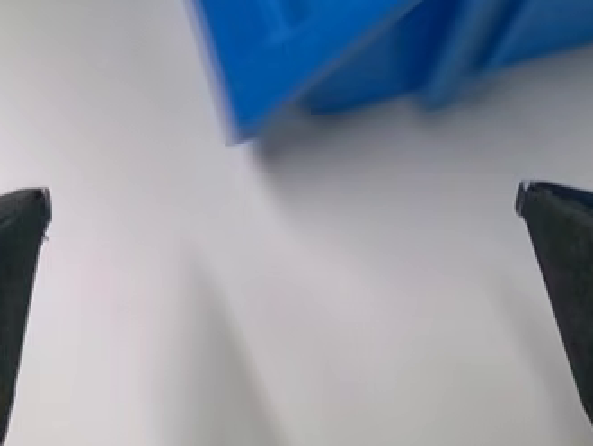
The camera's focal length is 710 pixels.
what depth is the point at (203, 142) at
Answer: approximately 0.192 m
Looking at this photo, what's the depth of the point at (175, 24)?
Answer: approximately 0.205 m
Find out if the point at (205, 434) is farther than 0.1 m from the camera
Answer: yes
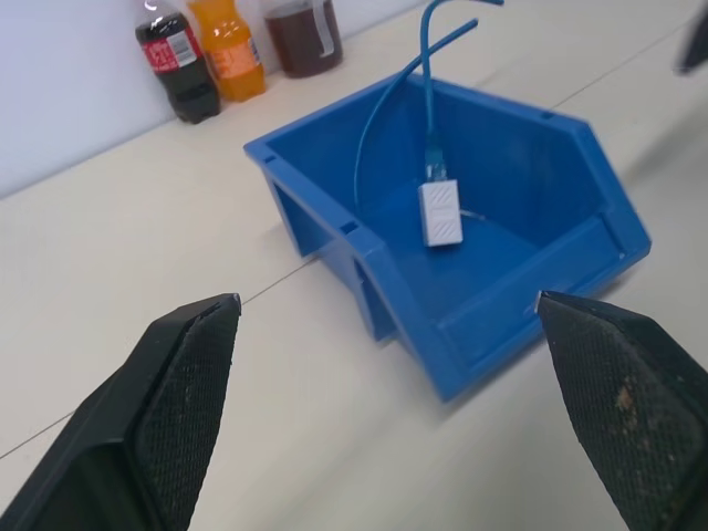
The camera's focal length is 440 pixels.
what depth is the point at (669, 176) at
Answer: approximately 0.258 m
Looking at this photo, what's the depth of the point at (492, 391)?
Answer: approximately 0.185 m
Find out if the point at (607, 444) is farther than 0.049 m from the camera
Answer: yes
